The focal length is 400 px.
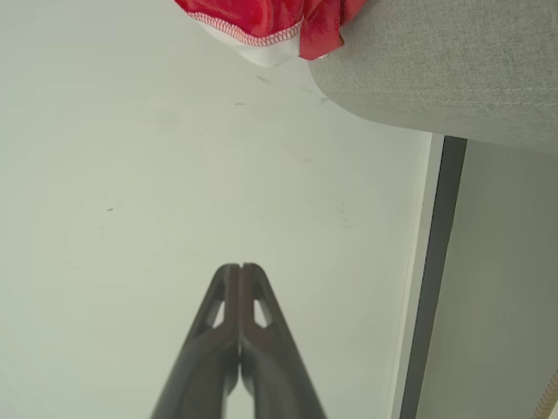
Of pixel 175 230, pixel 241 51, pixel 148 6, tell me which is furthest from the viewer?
pixel 175 230

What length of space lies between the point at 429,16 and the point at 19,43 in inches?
21.32

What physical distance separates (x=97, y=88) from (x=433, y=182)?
535mm

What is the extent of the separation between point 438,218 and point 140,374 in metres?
0.620

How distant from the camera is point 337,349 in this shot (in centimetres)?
77.6

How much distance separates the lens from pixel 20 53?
0.542m

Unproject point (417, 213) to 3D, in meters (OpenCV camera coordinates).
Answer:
(0.239, 0.008, 0.707)

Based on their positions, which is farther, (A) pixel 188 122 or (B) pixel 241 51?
(A) pixel 188 122

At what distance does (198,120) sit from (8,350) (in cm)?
53.3

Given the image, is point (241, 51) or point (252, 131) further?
point (252, 131)

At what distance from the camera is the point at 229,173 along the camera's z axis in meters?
0.637

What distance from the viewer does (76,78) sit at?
56.2cm

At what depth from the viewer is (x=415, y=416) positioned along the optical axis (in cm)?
86.1

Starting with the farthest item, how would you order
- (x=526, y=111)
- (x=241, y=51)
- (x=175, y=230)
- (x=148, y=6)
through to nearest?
(x=175, y=230), (x=148, y=6), (x=241, y=51), (x=526, y=111)

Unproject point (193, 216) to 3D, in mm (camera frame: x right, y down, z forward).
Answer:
(-138, 11, 650)

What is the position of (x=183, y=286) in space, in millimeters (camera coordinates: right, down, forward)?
(-166, 133, 684)

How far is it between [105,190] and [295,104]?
1.041 feet

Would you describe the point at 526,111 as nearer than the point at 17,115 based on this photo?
Yes

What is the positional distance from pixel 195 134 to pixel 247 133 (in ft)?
0.257

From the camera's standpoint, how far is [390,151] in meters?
0.665

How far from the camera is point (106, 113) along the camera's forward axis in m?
0.583

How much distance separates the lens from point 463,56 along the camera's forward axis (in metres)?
0.211

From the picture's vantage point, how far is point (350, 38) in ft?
1.035
